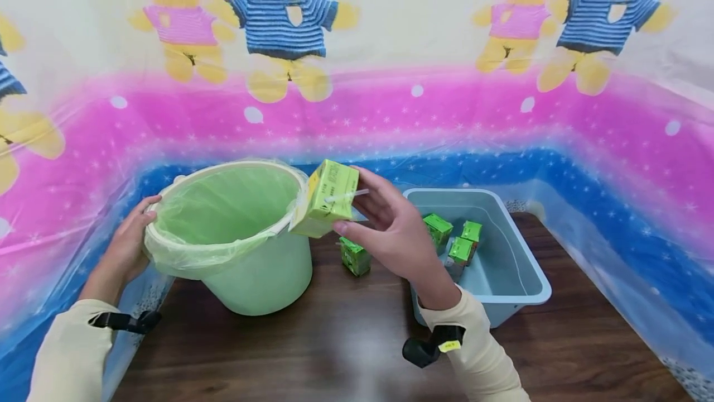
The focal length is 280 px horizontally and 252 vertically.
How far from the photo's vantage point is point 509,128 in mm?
695

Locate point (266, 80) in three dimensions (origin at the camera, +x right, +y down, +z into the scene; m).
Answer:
(-0.191, -0.270, 0.555)

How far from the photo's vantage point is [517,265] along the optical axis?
0.548m

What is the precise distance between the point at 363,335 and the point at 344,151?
1.497 feet

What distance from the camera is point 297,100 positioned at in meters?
0.587

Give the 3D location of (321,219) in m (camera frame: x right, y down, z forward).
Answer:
(-0.040, 0.018, 0.275)

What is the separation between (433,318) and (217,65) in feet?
1.971

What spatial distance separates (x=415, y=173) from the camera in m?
0.760

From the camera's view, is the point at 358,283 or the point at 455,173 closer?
the point at 358,283

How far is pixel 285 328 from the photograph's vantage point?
0.568 metres

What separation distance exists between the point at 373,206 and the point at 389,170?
1.423 feet

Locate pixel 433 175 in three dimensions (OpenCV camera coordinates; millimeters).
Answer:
(199, -84, 773)

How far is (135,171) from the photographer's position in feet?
1.971

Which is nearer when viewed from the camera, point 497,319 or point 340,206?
point 340,206

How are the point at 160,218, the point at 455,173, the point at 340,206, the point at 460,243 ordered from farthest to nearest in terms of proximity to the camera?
1. the point at 455,173
2. the point at 460,243
3. the point at 160,218
4. the point at 340,206

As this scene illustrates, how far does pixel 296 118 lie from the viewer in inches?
24.14

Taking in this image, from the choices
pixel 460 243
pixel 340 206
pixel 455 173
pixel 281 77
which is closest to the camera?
pixel 340 206

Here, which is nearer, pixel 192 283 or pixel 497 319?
pixel 497 319

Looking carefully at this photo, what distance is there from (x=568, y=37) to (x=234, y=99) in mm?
713

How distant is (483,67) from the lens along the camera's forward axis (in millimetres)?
605

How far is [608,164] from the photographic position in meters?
0.611

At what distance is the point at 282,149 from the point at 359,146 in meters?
0.184

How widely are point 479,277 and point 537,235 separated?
274mm
